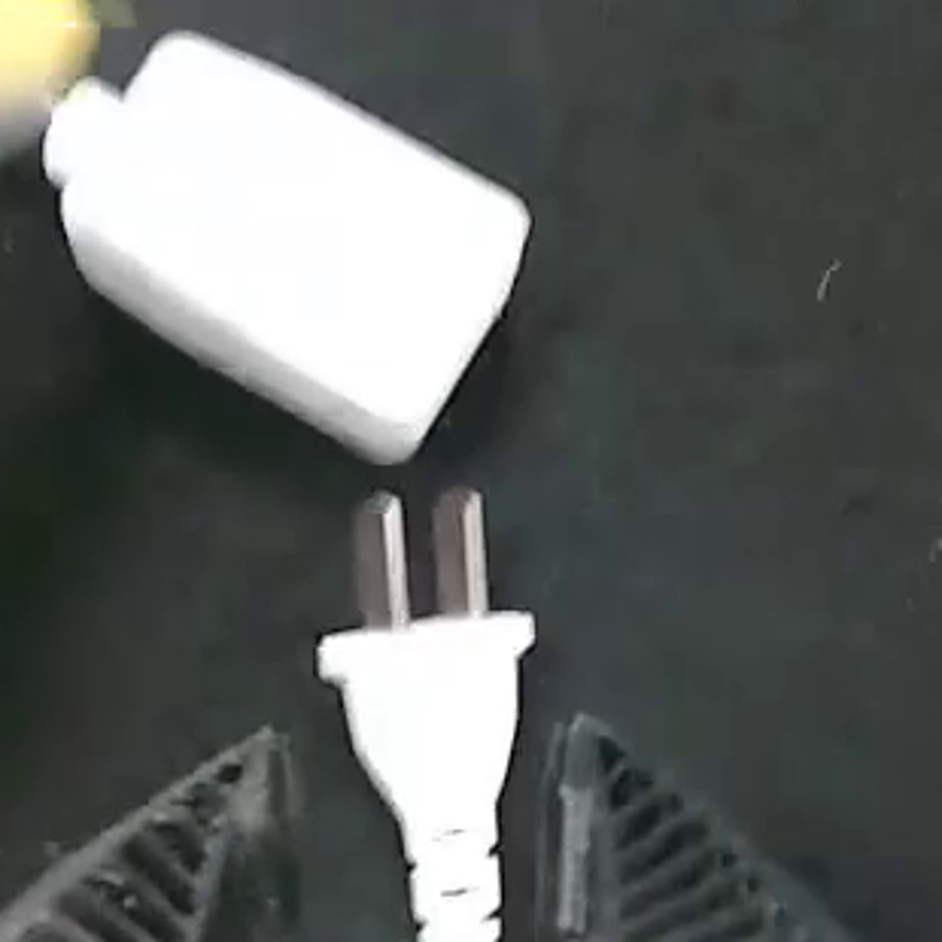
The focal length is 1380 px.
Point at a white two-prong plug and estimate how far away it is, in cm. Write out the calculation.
Pixel: (429, 685)
Endpoints: (349, 713), (515, 732)
Span in pixels = √((515 − 349)² + (732 − 713)²) = 167 px
Actual span ≈ 1.8 cm
Depth = focal length × actual span ÷ span in pixels = 1380 × 1.8 ÷ 167 = 14.9 cm
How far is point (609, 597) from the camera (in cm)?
16.7
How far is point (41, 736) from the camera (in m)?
0.161
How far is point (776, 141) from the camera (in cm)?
17.9
